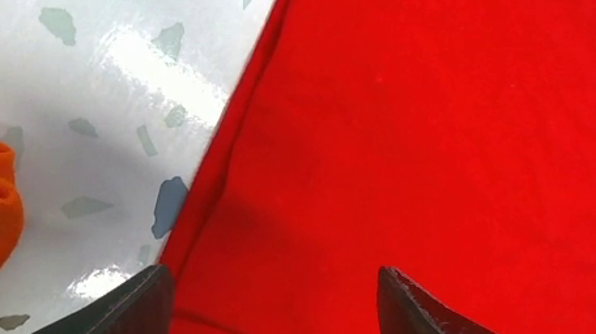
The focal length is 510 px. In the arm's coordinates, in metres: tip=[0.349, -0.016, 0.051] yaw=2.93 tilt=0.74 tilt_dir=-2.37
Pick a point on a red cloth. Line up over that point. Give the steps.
Red cloth: at (424, 110)
Spot straight below the gripper: (225, 234)
Error right in the image ≈ 0.087 m
Error up in the image ≈ 0.042 m
Image right, in the arm's axes = (cos(yaw), sin(yaw)) = (cos(2.93), sin(2.93)) = (-0.978, 0.210)
Image up, in the arm's axes = (-sin(yaw), cos(yaw)) = (-0.210, -0.978)
Move = error right × image right + error up × image up = 0.087 × (-0.978, 0.210) + 0.042 × (-0.210, -0.978) = (-0.094, -0.023) m
Target = tip + move = (0.349, -0.016) + (-0.094, -0.023) = (0.255, -0.039) m
Length of the move = √((-0.094)² + (-0.023)²) = 0.097 m
Already lined up (within 0.02 m)? 0.097 ≥ 0.02, so no
